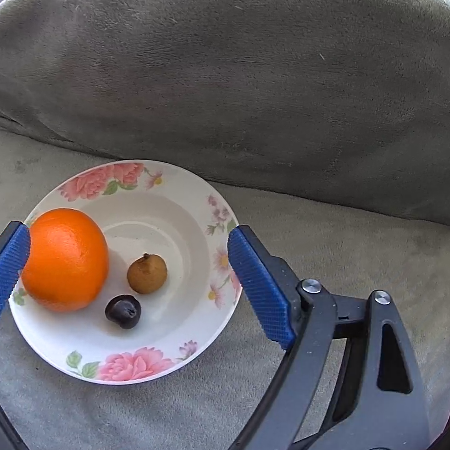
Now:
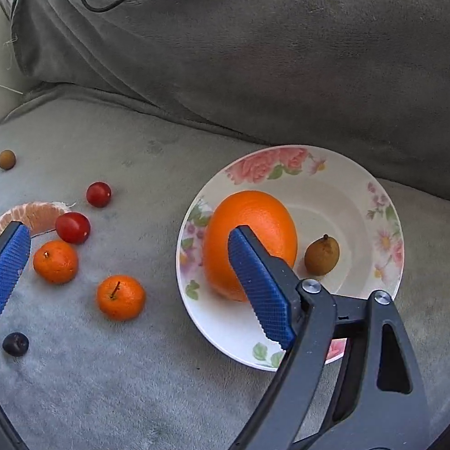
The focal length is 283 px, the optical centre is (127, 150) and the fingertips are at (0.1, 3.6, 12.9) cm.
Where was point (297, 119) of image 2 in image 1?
[137, 134]
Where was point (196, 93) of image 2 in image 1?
[51, 115]
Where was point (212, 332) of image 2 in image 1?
[33, 338]
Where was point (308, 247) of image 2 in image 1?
[130, 266]
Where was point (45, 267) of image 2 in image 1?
out of view
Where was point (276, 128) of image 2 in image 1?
[120, 143]
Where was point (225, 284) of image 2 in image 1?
[37, 294]
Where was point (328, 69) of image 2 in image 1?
[142, 83]
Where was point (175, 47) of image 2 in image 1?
[14, 76]
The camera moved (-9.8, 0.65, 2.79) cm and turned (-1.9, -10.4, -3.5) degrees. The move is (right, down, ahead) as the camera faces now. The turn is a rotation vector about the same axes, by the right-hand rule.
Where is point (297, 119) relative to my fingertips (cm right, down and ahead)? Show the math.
In image 1: (137, 134)
Lens distortion: too large to triangulate
Depth: about 21.8 cm
Right of the camera: about 15.2 cm
Down from the camera: about -2.7 cm
From the fingertips = (right, down, depth) - fingertips = (15.2, -2.7, 21.8) - (0.1, 3.6, 12.9) = (15.1, -6.3, 8.9) cm
Between the fingers? no
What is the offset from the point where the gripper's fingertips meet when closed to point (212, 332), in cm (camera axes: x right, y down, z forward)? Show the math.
In image 1: (33, 338)
Lens distortion: too large to triangulate
Depth: about 14.5 cm
Right of the camera: about 5.4 cm
Down from the camera: about 11.4 cm
From the fingertips = (right, down, depth) - fingertips = (5.4, 11.4, 14.5) - (0.1, 3.6, 12.9) = (5.3, 7.8, 1.6) cm
Between the fingers? no
